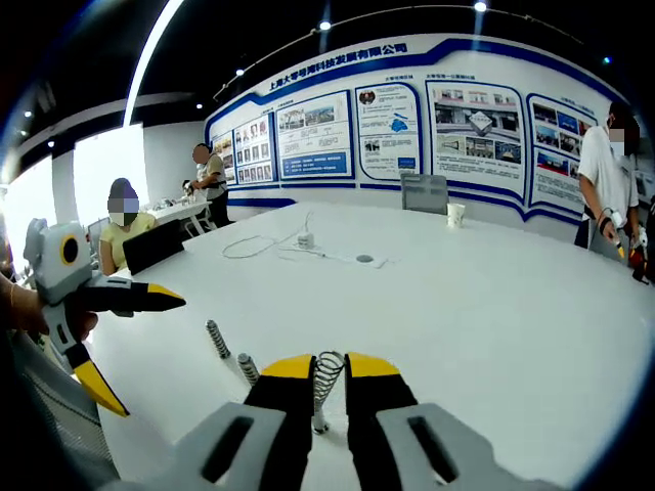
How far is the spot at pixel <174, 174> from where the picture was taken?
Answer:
136.5 inches from the camera.
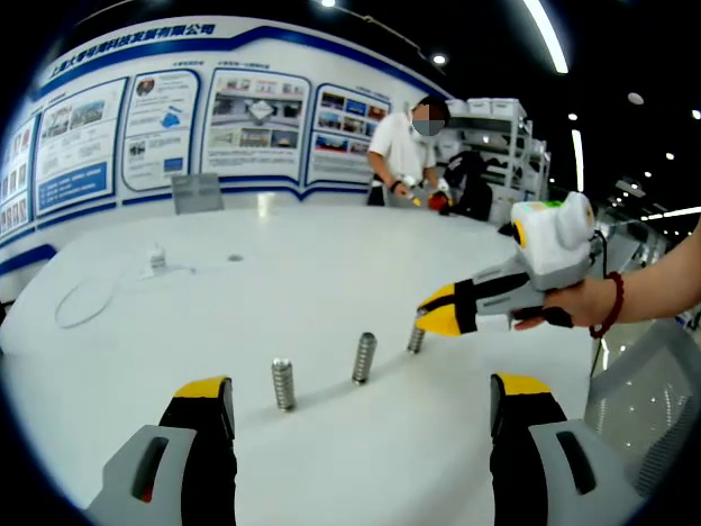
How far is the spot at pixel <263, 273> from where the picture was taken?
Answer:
16.1 inches from the camera.
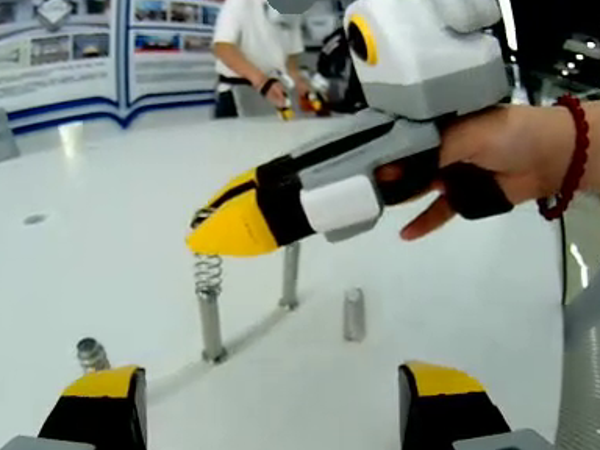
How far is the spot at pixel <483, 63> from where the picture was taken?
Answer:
4.7 inches from the camera.
